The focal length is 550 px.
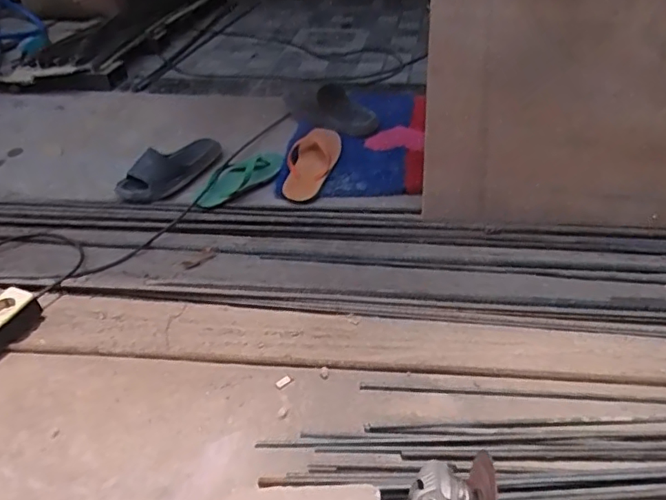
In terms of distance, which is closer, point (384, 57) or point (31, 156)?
point (31, 156)

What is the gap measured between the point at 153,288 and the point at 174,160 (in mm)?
421

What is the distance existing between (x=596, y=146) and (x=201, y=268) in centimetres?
77.4

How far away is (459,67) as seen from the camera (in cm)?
101.7

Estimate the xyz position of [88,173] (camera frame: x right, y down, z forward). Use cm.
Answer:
(-61.3, -19.2, 136.9)

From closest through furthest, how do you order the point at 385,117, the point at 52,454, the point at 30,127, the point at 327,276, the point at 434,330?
the point at 52,454, the point at 434,330, the point at 327,276, the point at 385,117, the point at 30,127

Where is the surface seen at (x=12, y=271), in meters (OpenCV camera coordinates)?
(-0.621, 0.041, 1.059)

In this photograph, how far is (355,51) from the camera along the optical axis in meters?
1.822

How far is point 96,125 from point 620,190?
4.216 ft

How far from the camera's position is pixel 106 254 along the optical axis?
3.518ft

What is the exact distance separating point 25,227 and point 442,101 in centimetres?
92.7

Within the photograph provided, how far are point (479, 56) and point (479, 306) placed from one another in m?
0.466

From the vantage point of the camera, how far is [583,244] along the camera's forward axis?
1.013 meters

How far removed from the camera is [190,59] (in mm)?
1811

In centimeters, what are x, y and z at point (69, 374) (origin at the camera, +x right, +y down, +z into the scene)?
(-40.7, 19.2, 84.4)

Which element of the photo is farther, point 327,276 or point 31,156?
point 31,156

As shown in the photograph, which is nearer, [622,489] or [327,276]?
[622,489]

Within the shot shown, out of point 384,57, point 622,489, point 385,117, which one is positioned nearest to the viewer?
point 622,489

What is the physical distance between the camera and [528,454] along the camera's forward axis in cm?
67.5

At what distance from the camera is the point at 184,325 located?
2.954 ft

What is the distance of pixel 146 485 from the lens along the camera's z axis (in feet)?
2.261

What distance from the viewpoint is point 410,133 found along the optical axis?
4.426 ft

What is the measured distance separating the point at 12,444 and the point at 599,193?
3.469 feet
